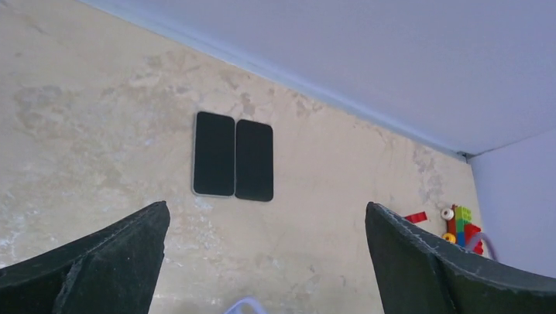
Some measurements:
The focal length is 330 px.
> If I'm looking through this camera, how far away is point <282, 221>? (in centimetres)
57.8 cm
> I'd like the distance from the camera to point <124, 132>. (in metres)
0.499 m
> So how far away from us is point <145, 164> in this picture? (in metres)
0.497 m
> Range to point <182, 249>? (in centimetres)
48.1 cm
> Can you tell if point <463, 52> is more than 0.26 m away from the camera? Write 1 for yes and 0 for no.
1
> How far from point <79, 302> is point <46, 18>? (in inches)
22.5 in
